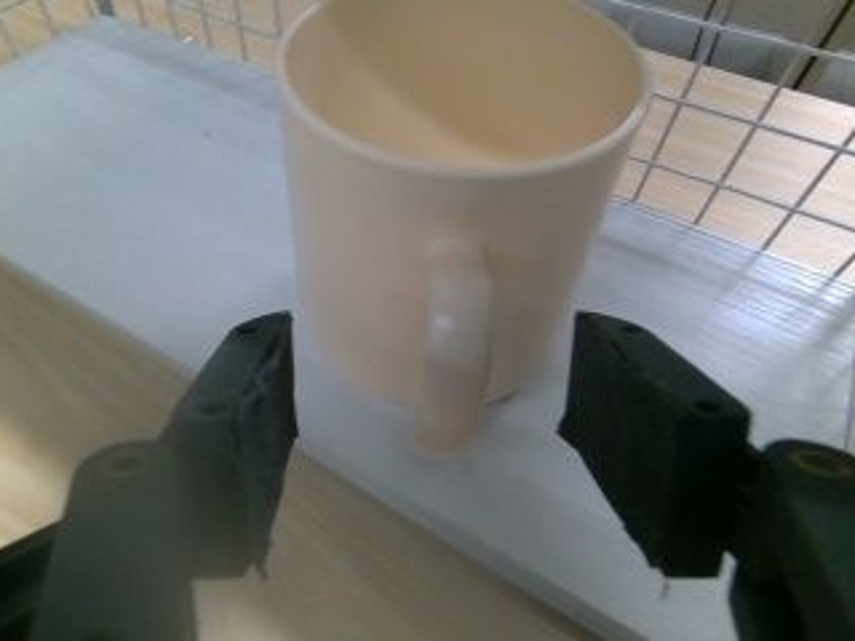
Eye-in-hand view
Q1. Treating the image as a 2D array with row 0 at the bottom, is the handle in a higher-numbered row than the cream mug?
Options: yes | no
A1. no

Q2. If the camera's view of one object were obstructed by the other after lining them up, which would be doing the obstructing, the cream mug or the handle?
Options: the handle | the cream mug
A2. the handle

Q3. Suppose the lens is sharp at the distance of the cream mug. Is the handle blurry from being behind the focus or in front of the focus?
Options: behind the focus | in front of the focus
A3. in front of the focus

